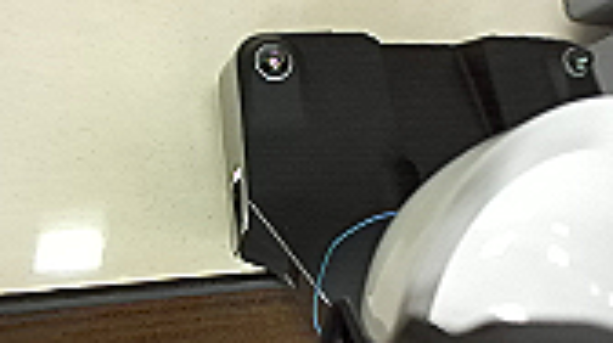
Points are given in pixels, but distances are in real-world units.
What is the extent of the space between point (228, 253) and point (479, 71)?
1.977 feet

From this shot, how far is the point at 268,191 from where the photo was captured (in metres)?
0.423

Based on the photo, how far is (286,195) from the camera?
1.397ft

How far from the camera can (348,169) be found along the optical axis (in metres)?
0.449

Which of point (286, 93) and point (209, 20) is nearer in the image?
point (286, 93)

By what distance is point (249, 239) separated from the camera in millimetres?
442

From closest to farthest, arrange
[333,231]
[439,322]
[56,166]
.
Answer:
[439,322] < [333,231] < [56,166]

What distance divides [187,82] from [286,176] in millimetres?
431

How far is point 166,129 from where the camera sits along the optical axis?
71.9 centimetres

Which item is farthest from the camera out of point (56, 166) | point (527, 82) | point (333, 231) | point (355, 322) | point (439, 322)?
point (56, 166)

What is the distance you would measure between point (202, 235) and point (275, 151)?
14.31 inches

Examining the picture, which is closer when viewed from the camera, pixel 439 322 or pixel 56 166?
pixel 439 322

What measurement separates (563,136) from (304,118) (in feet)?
1.068

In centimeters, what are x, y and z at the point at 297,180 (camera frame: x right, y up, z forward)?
(-1.2, -1.2, 43.3)

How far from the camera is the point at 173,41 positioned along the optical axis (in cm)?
73.8

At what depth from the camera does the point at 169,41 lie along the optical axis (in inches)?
28.97

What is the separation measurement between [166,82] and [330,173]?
1.580 ft

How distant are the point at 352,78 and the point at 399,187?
0.175m

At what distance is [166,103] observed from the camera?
72.4cm

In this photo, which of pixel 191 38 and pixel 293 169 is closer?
pixel 293 169

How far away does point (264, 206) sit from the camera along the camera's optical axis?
418 mm

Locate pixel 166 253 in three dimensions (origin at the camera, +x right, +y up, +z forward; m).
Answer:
(-0.295, -0.172, 0.695)

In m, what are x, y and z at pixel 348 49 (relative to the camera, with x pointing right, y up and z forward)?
(0.064, 0.186, 0.501)
